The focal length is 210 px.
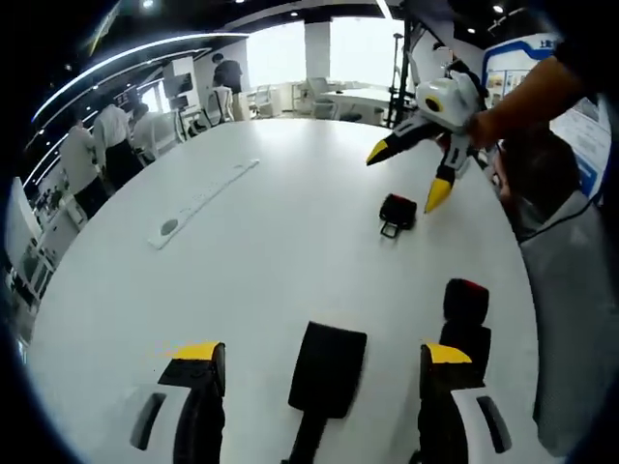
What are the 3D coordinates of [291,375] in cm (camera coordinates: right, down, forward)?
(-2.4, 11.2, 15.2)

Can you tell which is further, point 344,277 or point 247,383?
point 344,277

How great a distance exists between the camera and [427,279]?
213 millimetres

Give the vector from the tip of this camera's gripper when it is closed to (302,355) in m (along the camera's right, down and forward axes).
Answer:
(-0.016, 0.026, 0.028)

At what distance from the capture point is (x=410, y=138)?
25.3cm

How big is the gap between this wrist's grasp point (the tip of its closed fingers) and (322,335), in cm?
3.6

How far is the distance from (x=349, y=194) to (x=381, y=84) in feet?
12.80

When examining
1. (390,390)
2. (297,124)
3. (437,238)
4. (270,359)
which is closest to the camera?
(390,390)

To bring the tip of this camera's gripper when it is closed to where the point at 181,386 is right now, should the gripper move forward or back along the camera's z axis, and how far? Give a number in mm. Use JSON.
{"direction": "back", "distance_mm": 63}

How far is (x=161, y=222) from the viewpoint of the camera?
0.30 metres

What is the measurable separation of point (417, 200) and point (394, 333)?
9.38 inches

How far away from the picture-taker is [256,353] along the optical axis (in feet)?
0.54

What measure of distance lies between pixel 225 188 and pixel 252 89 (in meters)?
4.43

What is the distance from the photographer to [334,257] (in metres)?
0.24

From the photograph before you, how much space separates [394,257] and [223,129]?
92.2 cm

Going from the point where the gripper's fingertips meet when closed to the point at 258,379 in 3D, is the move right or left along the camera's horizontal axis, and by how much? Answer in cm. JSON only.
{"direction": "left", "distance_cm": 5.7}

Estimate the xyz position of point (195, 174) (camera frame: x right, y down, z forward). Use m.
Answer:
(-0.308, -0.182, 0.423)

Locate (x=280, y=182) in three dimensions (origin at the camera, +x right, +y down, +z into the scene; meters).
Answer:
(-0.071, -0.119, 0.360)

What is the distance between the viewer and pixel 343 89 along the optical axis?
280.9cm

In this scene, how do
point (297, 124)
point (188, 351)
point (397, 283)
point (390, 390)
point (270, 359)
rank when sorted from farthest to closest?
point (297, 124), point (397, 283), point (270, 359), point (390, 390), point (188, 351)

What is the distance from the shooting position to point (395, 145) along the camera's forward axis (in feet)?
0.86

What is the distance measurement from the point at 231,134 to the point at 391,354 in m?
0.82

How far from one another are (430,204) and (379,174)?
17.4cm

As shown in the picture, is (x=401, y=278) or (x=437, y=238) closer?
(x=401, y=278)

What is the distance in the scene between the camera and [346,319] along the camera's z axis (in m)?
0.19

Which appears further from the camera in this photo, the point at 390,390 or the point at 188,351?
the point at 390,390

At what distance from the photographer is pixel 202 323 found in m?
0.18
